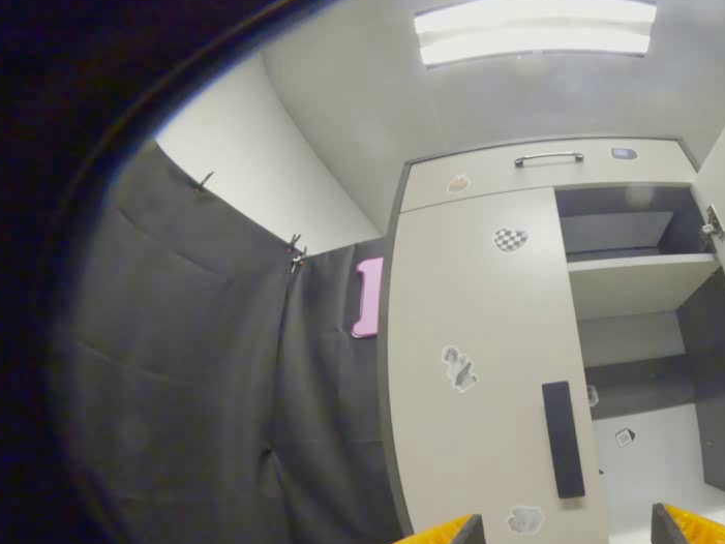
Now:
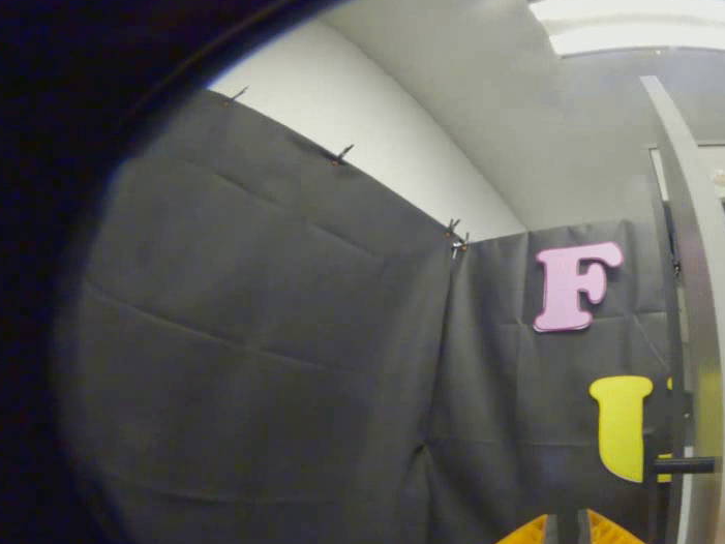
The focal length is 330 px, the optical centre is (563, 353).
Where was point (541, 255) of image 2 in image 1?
[360, 266]
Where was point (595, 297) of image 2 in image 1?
hidden
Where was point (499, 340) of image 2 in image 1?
[323, 348]
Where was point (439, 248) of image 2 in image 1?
[279, 264]
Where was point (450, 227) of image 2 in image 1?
[291, 242]
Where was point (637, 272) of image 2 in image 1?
hidden
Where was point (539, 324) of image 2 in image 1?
[356, 330]
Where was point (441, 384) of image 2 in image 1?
[280, 392]
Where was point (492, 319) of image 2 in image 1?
[318, 328]
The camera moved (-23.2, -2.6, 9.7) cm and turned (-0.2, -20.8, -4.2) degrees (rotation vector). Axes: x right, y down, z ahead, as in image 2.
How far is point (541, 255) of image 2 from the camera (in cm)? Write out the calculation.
In image 1: (360, 266)
Lens distortion: too large to triangulate
Depth: about 112.3 cm
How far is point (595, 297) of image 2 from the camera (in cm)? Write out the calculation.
In image 1: hidden, so can't triangulate
Depth: about 102.4 cm
